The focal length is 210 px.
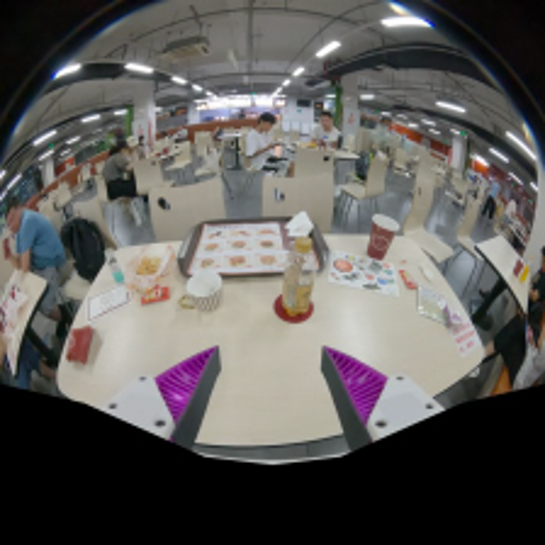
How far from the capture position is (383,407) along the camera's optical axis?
0.224ft

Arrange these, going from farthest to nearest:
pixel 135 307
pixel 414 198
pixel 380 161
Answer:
pixel 380 161
pixel 414 198
pixel 135 307

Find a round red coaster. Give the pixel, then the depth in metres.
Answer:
(293,319), 0.449 metres

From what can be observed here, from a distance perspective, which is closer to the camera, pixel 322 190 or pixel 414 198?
pixel 322 190

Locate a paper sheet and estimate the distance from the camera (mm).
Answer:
(361,276), 561 mm

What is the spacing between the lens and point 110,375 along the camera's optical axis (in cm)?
30.4

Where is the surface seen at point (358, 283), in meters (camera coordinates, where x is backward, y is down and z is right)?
(-0.538, 0.032, 0.228)

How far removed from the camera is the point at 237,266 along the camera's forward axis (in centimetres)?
56.9

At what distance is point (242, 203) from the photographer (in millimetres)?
2802

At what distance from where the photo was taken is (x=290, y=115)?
5.73 m

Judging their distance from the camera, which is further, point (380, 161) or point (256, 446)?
point (380, 161)

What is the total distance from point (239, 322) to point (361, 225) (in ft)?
8.11

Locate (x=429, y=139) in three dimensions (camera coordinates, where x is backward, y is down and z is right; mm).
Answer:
(-4761, -4703, 5569)

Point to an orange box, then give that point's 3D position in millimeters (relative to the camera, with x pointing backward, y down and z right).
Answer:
(149, 271), at (-502, 0, -334)

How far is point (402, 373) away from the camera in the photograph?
1.114 ft

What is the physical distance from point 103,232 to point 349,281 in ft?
4.33

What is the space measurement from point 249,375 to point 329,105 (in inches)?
317.45

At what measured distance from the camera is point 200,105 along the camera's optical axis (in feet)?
16.98

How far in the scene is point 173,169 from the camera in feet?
9.35

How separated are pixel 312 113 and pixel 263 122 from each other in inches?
221.90

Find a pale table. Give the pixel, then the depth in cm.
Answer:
(256,366), 36.9 cm
